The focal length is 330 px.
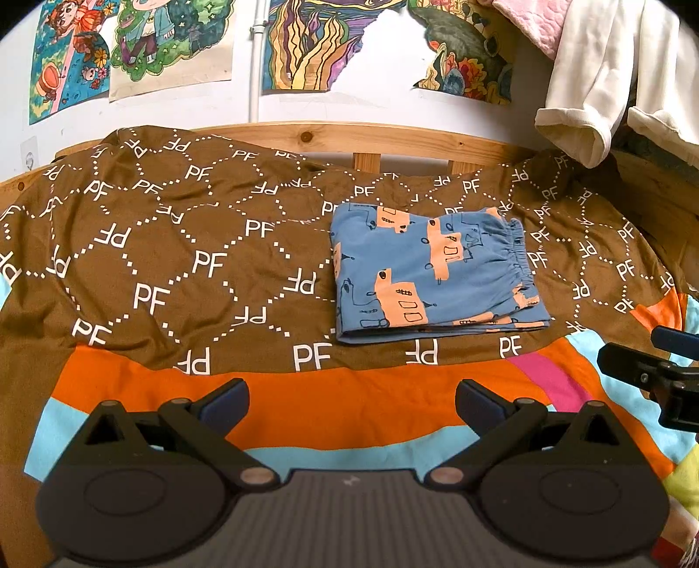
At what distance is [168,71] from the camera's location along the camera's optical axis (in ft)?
1.35

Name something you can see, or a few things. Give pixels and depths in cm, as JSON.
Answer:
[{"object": "brown bedspread", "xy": [175, 245], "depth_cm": 27.5}, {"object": "blue pants", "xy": [433, 273], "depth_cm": 30.8}, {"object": "wooden bed rail", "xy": [350, 140], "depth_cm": 50.7}]

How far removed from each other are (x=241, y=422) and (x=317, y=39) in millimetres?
616

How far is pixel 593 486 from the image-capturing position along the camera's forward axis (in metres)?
0.04

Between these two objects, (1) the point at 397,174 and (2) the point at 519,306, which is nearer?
(2) the point at 519,306

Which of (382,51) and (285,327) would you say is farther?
(382,51)

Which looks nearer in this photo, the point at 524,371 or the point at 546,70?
the point at 524,371

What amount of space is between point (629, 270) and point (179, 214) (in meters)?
0.59

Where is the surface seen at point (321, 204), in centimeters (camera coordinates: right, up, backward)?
(-4.4, 14.0, -44.3)

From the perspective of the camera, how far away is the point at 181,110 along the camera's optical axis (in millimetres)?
461

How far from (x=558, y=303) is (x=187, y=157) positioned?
1.678ft

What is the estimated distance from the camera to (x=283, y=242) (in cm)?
33.8

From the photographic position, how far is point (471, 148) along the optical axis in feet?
1.79

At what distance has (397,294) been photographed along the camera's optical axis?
0.29 metres

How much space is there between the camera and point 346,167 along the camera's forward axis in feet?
1.75

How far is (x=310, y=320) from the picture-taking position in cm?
29.5

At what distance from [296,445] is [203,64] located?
62.3 cm

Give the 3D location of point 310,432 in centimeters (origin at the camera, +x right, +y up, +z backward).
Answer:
(-2.9, -9.0, -21.3)
